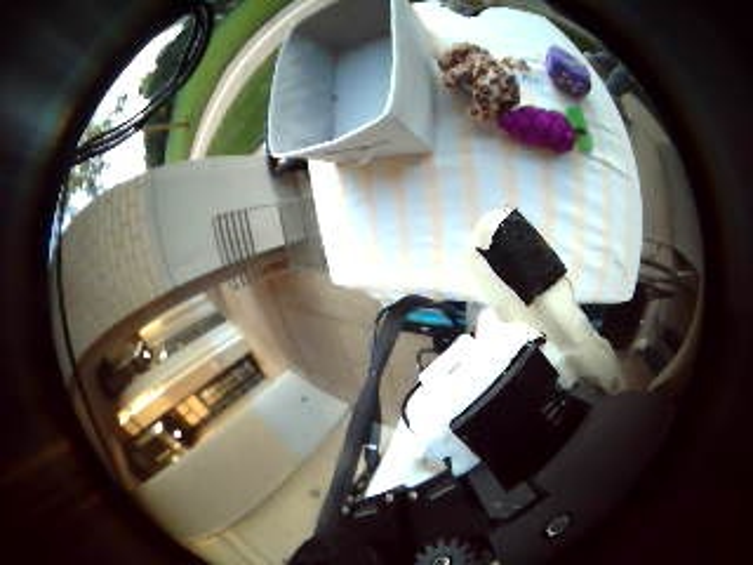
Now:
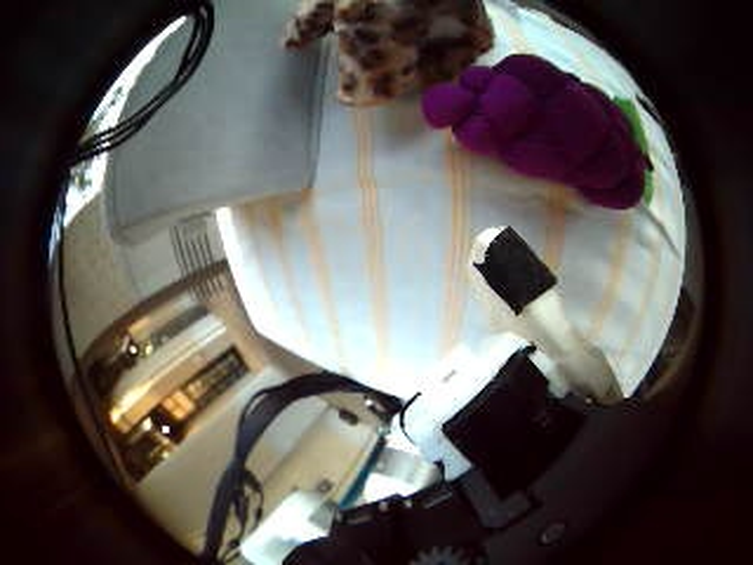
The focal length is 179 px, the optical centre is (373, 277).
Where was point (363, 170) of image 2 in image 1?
[464, 146]
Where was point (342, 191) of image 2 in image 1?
[452, 155]
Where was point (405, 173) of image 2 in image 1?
[484, 148]
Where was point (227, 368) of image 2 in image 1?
[242, 375]
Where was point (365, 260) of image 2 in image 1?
[466, 188]
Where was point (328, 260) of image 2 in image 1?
[440, 192]
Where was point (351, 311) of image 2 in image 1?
[453, 224]
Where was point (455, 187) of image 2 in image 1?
[505, 154]
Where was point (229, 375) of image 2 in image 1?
[245, 381]
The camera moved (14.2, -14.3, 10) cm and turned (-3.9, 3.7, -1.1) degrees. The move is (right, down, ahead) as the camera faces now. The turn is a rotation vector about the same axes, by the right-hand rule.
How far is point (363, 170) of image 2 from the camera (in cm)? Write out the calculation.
Match in image 1: (464, 146)
Lens distortion: too large to triangulate
Depth ≈ 11.9 cm
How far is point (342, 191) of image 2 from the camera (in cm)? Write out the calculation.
Match in image 1: (452, 155)
Lens distortion: too large to triangulate
Depth ≈ 13.4 cm
